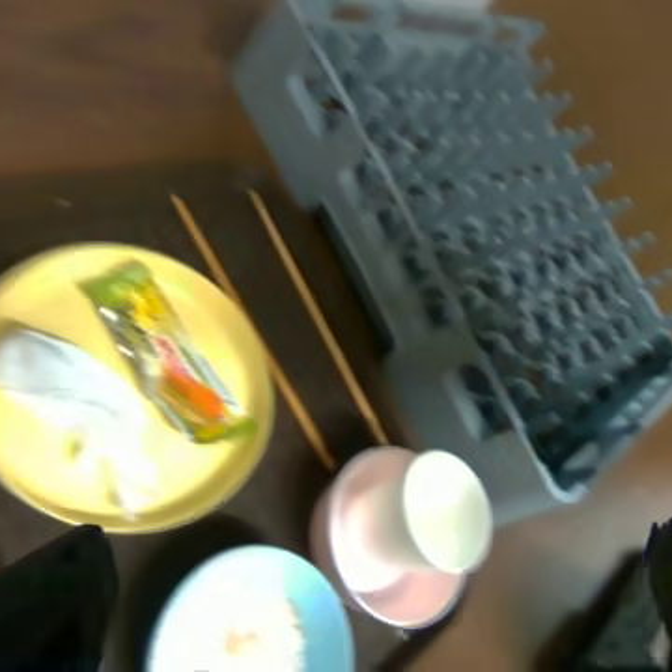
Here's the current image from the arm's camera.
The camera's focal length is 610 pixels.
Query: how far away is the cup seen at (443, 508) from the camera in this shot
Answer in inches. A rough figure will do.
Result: 16 inches
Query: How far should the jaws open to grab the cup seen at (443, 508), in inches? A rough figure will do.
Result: 4 inches
